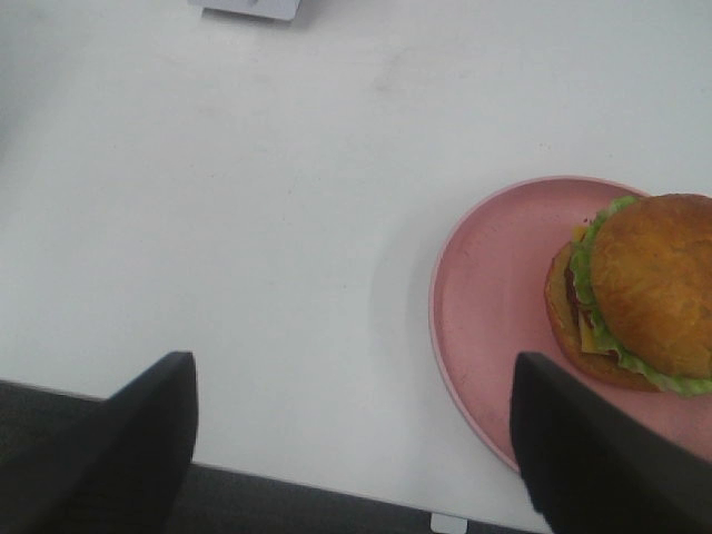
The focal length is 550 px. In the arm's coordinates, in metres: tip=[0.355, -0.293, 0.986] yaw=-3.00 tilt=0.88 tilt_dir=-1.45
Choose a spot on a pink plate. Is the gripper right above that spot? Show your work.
Pink plate: at (491, 302)
Going straight down, the gripper lands at: (340, 495)
Error right in the picture ≈ 0.101 m
Error up in the picture ≈ 0.117 m
Picture right, in the arm's axes = (cos(yaw), sin(yaw)) = (cos(-3.00), sin(-3.00)) = (-0.990, -0.141)
Picture up, in the arm's axes = (-sin(yaw), cos(yaw)) = (0.141, -0.990)
Move = error right × picture right + error up × picture up = 0.101 × (-0.990, -0.141) + 0.117 × (0.141, -0.990) = (-0.083, -0.130) m
New position = tip + move = (0.355, -0.293) + (-0.083, -0.130) = (0.272, -0.423) m
Length of the move = √((-0.083)² + (-0.130)²) = 0.154 m
Lined up (within 0.02 m)? 0.154 ≥ 0.02, so no
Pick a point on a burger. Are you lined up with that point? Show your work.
Burger: at (641, 294)
Going straight down, the gripper lands at: (340, 495)
Error right in the picture ≈ 0.173 m
Error up in the picture ≈ 0.102 m
Picture right, in the arm's axes = (cos(yaw), sin(yaw)) = (cos(-3.00), sin(-3.00)) = (-0.990, -0.141)
Picture up, in the arm's axes = (-sin(yaw), cos(yaw)) = (0.141, -0.990)
Move = error right × picture right + error up × picture up = 0.173 × (-0.990, -0.141) + 0.102 × (0.141, -0.990) = (-0.157, -0.125) m
New position = tip + move = (0.355, -0.293) + (-0.157, -0.125) = (0.198, -0.418) m
Length of the move = √((-0.157)² + (-0.125)²) = 0.201 m
Lined up (within 0.02 m)? 0.201 ≥ 0.02, so no
